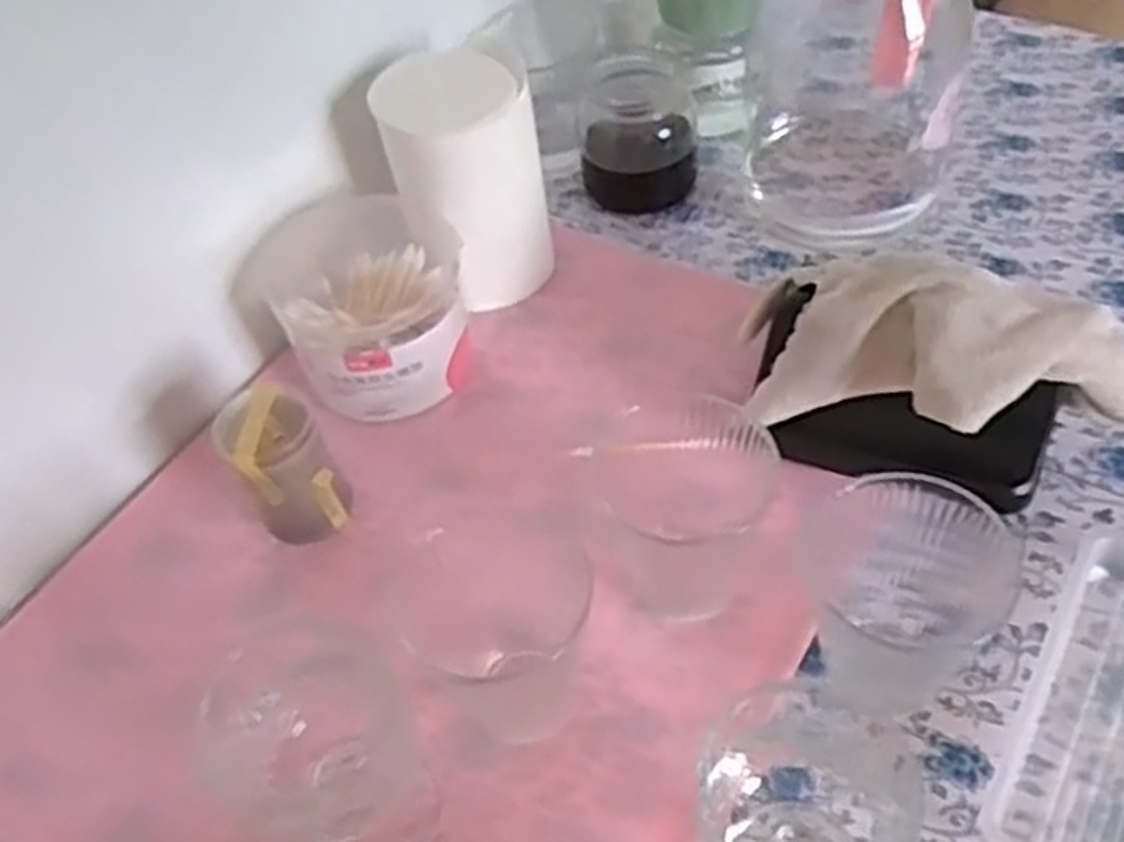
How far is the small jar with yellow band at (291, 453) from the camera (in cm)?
50.2
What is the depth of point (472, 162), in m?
0.540
